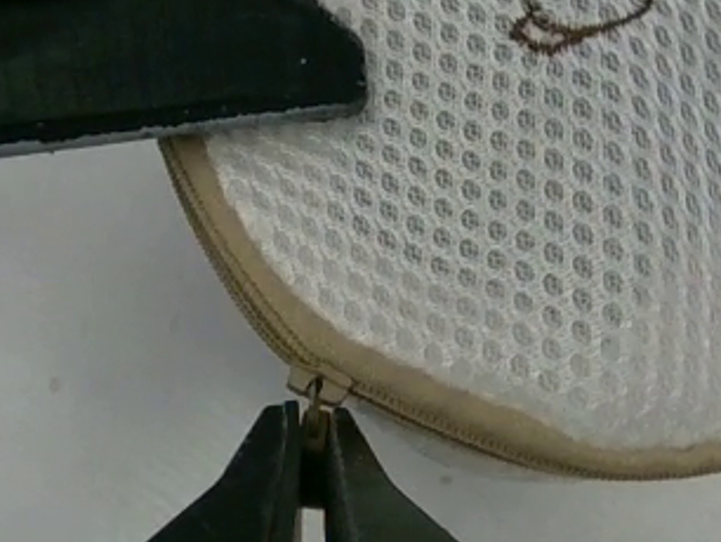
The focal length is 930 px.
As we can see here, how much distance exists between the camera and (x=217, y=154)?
152 mm

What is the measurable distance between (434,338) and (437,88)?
1.59 inches

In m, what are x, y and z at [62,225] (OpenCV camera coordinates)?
(-0.105, -0.016, 0.322)

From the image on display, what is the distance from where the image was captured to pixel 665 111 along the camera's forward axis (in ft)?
0.489

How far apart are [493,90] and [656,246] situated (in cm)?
3.6

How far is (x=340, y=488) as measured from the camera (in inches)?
4.32

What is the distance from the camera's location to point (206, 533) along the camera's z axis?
0.307ft

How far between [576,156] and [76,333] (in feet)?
0.703

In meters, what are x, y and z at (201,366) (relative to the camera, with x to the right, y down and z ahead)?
(-0.053, 0.032, 0.303)

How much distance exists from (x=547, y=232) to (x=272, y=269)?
44 millimetres

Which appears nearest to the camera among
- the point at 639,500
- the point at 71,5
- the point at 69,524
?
the point at 71,5

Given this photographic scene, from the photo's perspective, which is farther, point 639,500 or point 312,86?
point 639,500

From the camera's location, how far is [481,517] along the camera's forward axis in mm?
279

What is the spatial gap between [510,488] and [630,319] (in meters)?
0.143

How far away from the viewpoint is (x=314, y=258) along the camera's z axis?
0.485 feet

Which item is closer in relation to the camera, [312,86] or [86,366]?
[312,86]

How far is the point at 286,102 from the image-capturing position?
0.152 m

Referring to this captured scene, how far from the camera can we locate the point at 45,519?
0.994 ft

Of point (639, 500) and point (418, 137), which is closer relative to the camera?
point (418, 137)

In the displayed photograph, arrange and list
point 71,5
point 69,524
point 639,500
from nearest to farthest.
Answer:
point 71,5
point 639,500
point 69,524

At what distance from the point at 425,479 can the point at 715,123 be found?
0.538 ft

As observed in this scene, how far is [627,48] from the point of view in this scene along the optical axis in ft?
0.489

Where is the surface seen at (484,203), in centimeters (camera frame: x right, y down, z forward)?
(2.0, -1.1, 14.9)
